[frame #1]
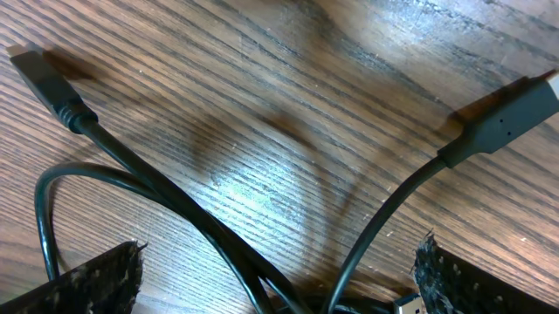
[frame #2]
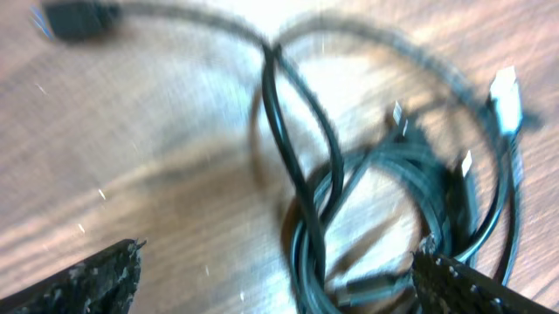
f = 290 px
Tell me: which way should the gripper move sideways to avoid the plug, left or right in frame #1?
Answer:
left
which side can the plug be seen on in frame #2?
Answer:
left
